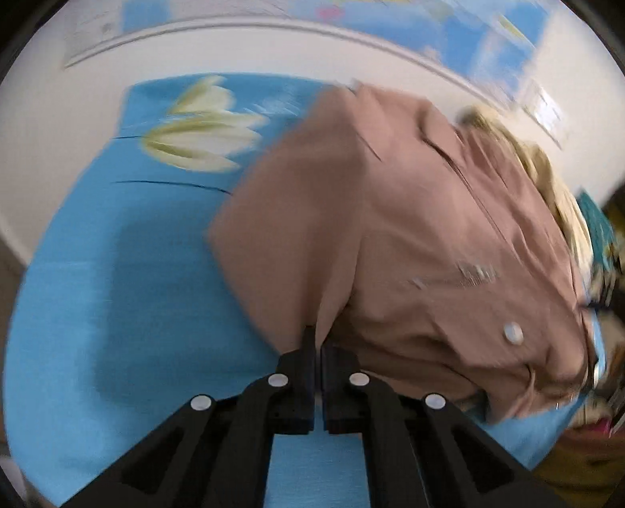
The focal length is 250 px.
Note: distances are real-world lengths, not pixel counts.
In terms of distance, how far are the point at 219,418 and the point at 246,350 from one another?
0.069 m

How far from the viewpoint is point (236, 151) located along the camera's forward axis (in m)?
0.246

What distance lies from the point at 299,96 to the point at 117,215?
13.20 inches

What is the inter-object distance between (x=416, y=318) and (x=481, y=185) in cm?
32.5

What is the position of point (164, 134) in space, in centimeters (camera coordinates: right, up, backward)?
(-19.0, 15.8, -25.2)

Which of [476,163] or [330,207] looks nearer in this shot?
[330,207]

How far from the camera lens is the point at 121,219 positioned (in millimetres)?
159

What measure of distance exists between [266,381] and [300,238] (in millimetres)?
83

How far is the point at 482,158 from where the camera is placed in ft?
1.095

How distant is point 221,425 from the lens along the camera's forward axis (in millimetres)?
58

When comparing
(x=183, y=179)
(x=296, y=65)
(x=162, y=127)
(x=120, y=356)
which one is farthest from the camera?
(x=296, y=65)

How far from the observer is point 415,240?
0.585 ft

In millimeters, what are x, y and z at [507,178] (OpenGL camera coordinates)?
(342, 141, -323)

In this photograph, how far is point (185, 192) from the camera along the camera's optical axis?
0.194 metres

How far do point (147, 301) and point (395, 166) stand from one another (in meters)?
0.267

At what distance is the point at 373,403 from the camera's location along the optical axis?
61 millimetres

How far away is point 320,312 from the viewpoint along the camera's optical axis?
0.113m

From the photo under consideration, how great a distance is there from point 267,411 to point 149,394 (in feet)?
0.292

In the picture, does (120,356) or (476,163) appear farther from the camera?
(476,163)

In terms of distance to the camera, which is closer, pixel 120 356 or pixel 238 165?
pixel 120 356

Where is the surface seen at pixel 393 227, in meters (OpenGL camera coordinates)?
(0.062, 0.021, -0.182)

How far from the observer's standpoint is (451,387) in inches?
4.50

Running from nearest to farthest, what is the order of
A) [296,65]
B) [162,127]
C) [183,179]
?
1. [183,179]
2. [162,127]
3. [296,65]
